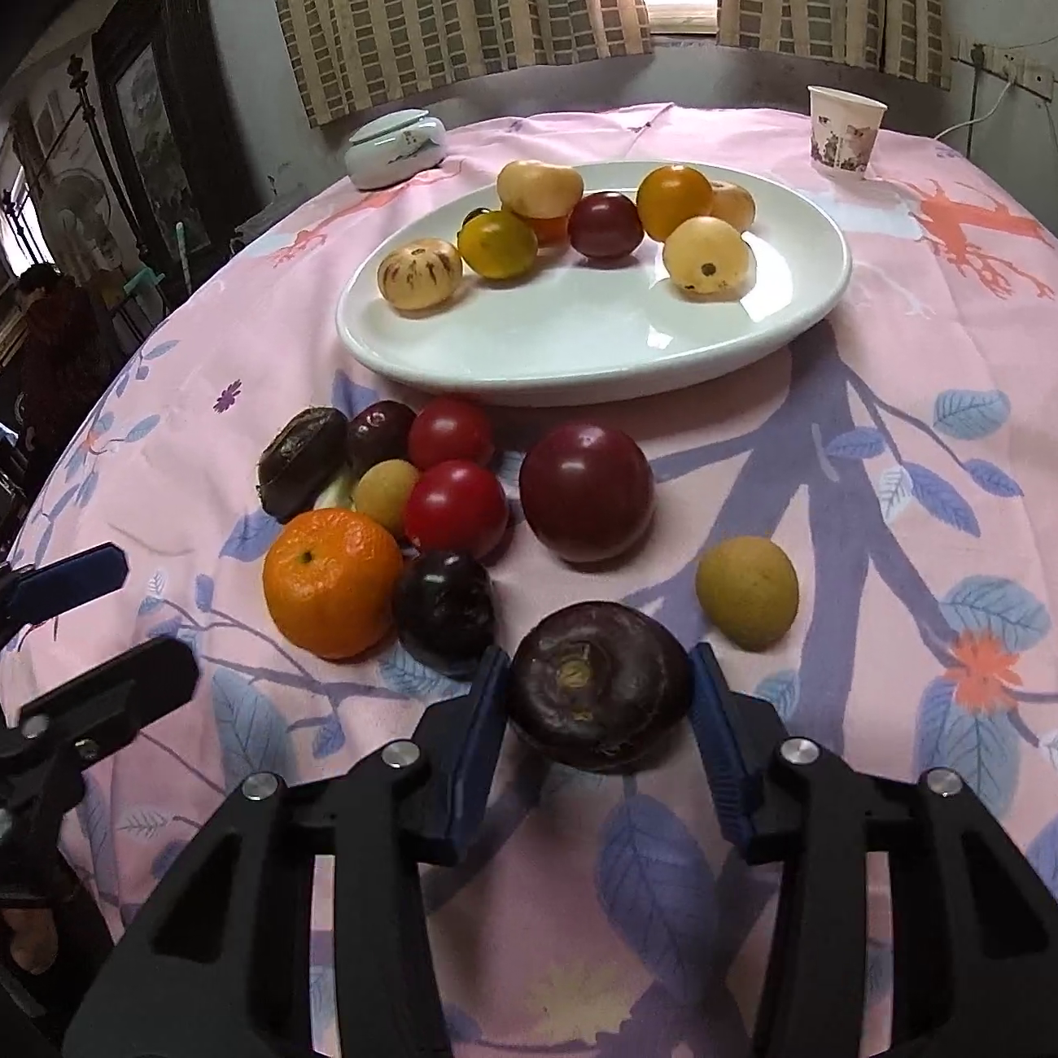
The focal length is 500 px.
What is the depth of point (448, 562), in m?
0.124
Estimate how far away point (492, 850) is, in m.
0.105
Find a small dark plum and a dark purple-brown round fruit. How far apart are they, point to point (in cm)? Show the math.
Small dark plum: at (443, 604), depth ≈ 11.9 cm
Dark purple-brown round fruit: at (597, 677), depth ≈ 10.4 cm
Difference in the image plane ≈ 4.1 cm
Depth difference = 11.9 − 10.4 = 1.5 cm
Straight-line distance = √(difference in the image plane² + depth difference²) = √(4.1² + 1.5²) = 4.4 cm
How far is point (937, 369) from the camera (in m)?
0.176
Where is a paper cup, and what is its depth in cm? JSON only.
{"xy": [850, 137], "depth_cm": 28.9}
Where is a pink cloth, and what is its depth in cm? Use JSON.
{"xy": [995, 501], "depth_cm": 13.9}
